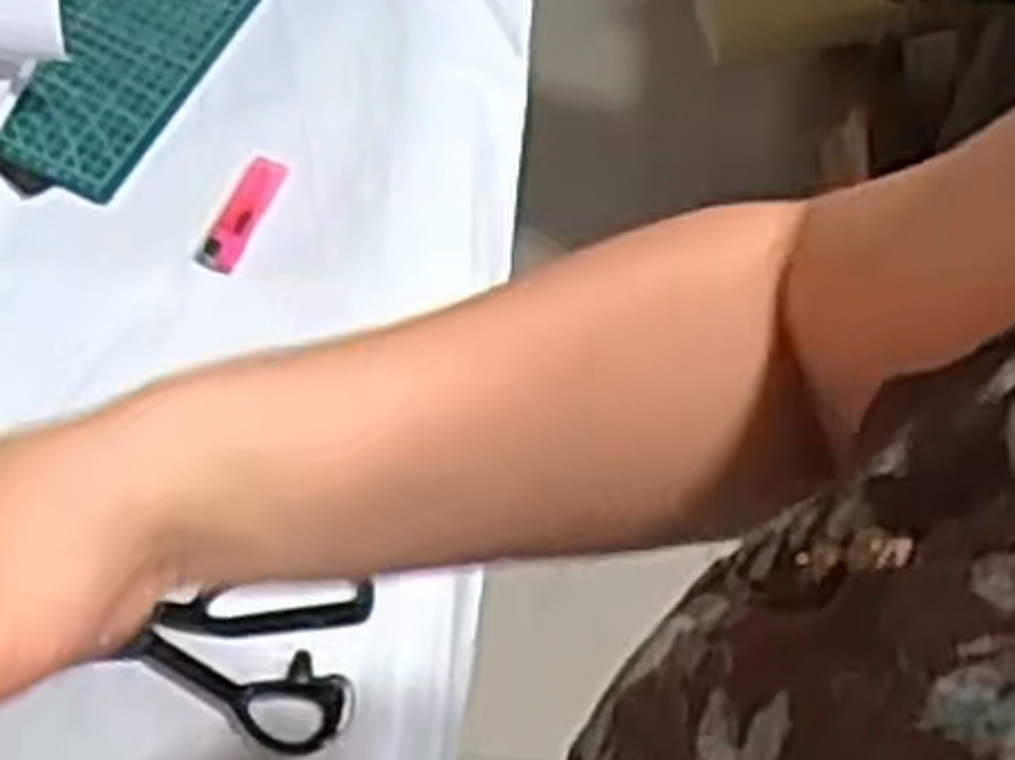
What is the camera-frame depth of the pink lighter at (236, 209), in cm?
92.7
